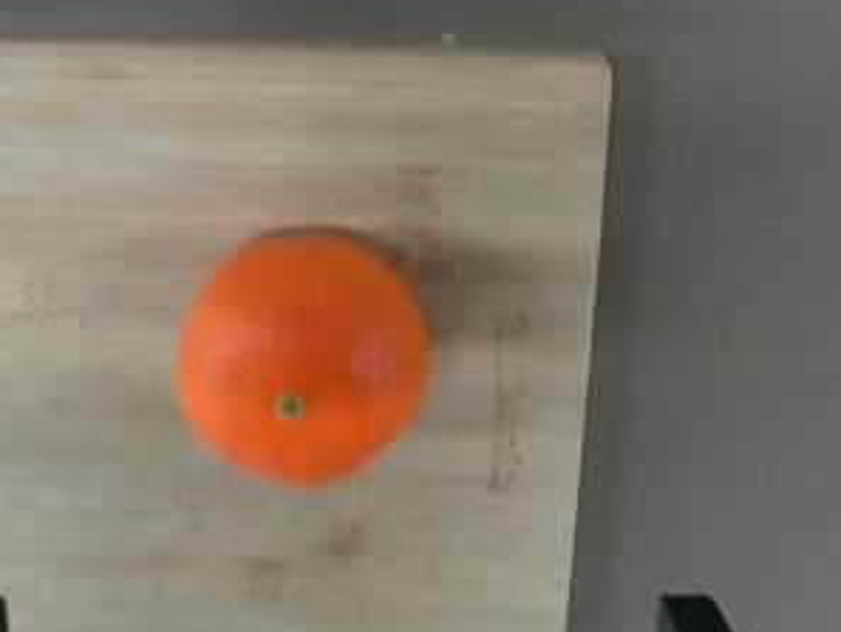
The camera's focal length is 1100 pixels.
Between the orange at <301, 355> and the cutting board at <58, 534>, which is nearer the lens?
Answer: orange
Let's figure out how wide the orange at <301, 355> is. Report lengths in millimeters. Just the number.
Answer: 75
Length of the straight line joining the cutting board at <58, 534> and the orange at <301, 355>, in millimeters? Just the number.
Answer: 152
